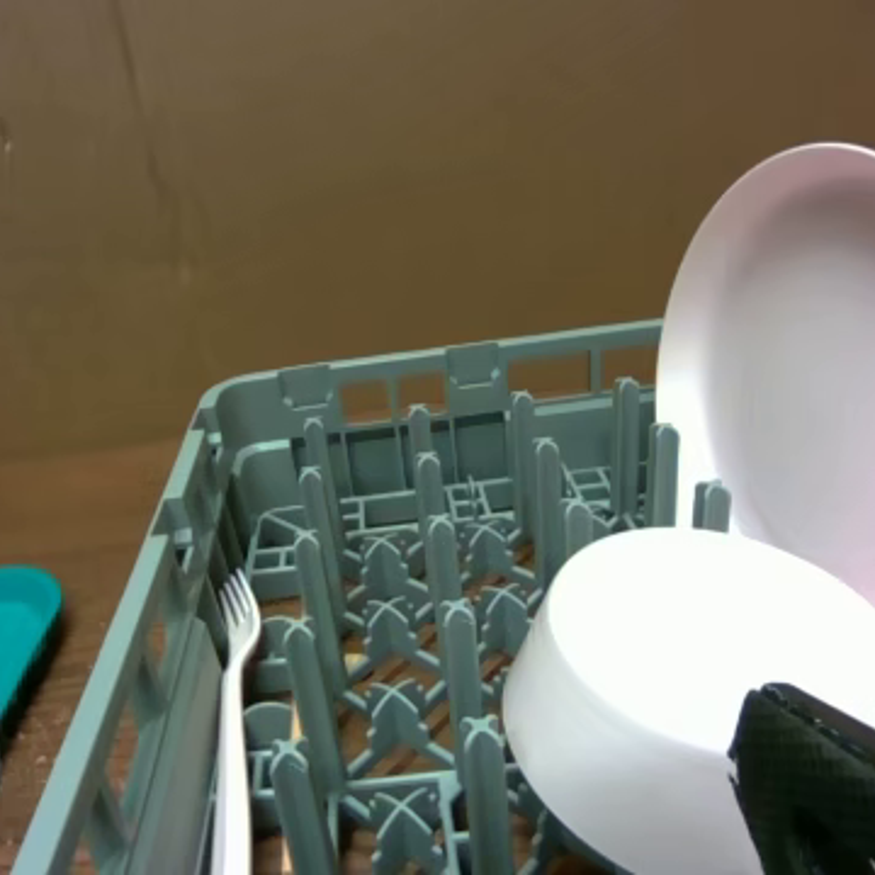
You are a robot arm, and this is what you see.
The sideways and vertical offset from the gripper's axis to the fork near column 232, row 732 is 5.1 cm to the left and 15.6 cm down.
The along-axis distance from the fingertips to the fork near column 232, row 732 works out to 15.3 cm.
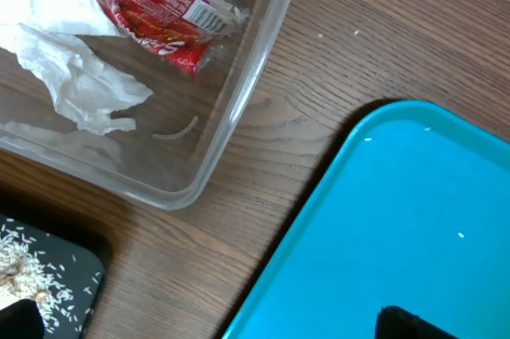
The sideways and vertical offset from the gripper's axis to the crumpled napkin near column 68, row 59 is 9.0 cm to the left and 5.1 cm up.
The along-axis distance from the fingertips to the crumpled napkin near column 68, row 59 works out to 16.8 cm.
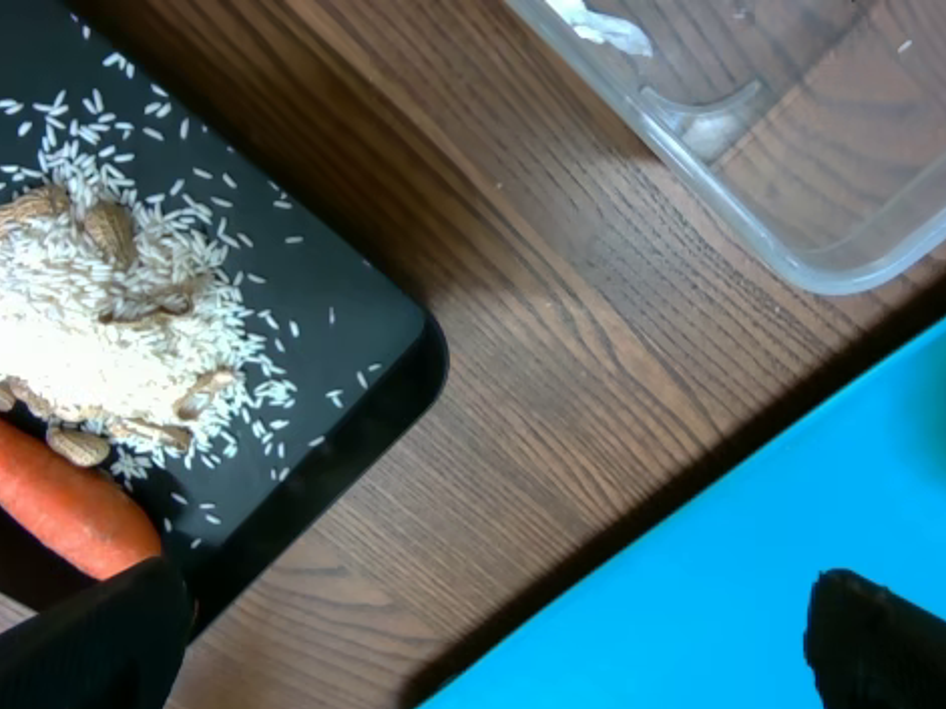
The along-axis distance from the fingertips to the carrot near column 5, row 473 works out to 12.2 cm.
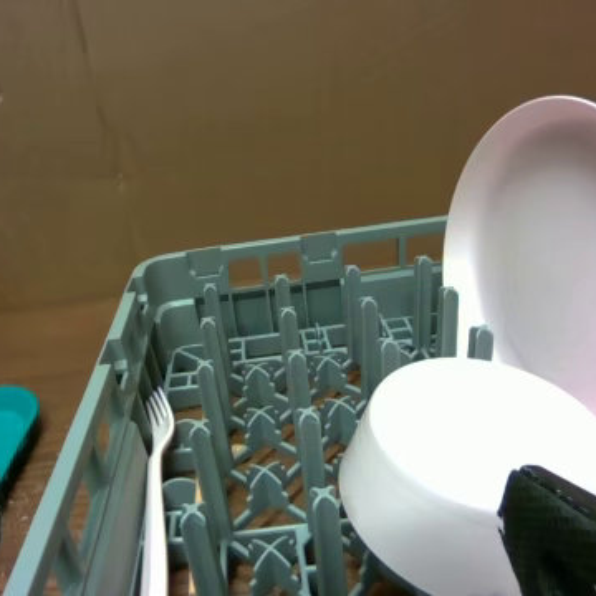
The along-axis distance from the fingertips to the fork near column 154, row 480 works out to 16.5 cm.
